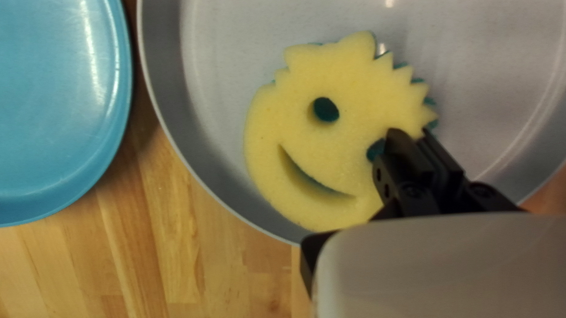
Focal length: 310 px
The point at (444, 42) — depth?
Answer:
It's roughly 7.1 inches from the lens.
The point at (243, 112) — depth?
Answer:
It's roughly 7.7 inches from the lens.
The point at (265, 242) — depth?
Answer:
It's roughly 9.4 inches from the lens.
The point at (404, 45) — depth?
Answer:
It's roughly 7.1 inches from the lens.
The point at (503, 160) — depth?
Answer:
It's roughly 8.0 inches from the lens.
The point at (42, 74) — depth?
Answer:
It's roughly 7.5 inches from the lens.
